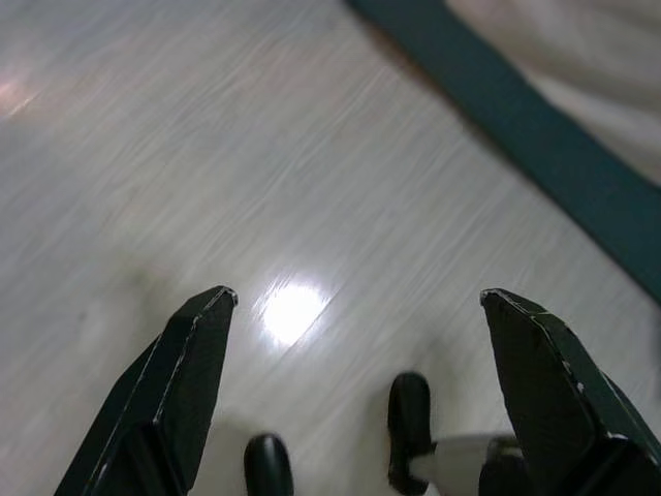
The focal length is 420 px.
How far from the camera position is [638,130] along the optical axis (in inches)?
22.32

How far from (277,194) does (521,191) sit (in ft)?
1.592

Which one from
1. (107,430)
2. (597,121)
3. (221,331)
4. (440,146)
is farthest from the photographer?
(440,146)

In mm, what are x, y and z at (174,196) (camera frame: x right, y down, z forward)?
(-255, -80, 673)

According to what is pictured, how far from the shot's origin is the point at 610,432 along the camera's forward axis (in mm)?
64

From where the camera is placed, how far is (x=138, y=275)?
64.8cm

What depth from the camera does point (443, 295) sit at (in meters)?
0.752

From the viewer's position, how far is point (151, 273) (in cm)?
65.1

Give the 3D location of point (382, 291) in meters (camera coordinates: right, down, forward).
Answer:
(0.084, 0.077, 0.725)

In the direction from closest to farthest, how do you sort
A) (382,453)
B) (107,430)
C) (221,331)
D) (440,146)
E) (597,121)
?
(107,430), (221,331), (597,121), (382,453), (440,146)

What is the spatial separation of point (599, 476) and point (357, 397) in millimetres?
658

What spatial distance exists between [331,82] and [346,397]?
0.556 m

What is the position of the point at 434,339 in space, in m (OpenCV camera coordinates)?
(0.176, 0.162, 0.735)

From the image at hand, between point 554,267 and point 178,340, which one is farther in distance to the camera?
point 554,267

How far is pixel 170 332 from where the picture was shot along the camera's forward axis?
82mm

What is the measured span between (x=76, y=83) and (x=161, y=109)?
14.0cm

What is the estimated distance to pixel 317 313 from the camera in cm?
69.4

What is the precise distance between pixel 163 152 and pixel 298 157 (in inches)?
8.67

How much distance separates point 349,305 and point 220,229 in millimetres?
246

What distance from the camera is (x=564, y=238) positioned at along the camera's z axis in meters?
0.850

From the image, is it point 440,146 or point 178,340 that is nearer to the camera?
point 178,340

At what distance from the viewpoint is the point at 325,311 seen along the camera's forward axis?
69.8 centimetres

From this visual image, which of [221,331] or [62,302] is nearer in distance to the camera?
[221,331]
